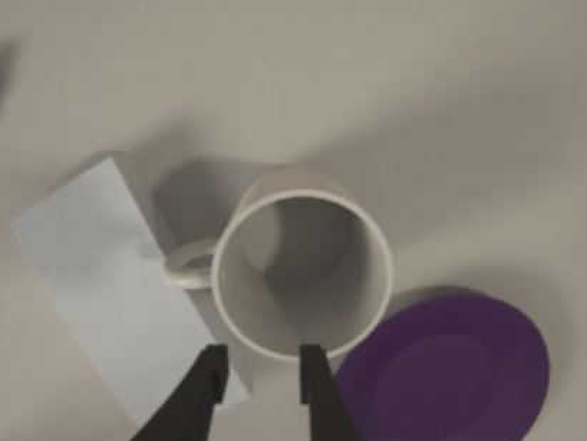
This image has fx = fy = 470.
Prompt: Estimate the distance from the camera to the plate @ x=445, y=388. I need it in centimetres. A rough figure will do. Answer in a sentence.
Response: That's 36 centimeters.

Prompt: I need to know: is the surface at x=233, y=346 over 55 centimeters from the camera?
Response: no

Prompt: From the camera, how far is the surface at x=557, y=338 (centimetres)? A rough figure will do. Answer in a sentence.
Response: The depth is 36 centimeters.

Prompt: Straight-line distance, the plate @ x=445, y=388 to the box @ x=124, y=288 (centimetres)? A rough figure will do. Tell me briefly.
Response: Best guess: 26 centimeters.

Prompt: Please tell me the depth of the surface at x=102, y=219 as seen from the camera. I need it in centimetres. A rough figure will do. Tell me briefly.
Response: Approximately 29 centimeters.

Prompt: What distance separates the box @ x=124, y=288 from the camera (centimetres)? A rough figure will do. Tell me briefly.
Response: About 30 centimeters from the camera.

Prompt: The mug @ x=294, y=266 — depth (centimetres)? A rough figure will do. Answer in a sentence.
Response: The mug @ x=294, y=266 sits about 33 centimeters away.

